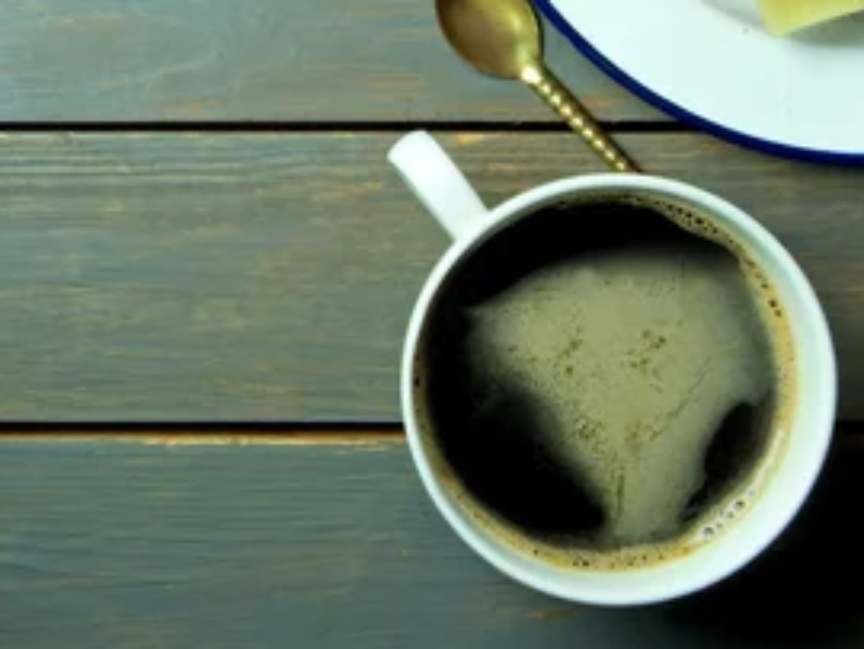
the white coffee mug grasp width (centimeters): 9.1
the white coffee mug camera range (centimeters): 59.5
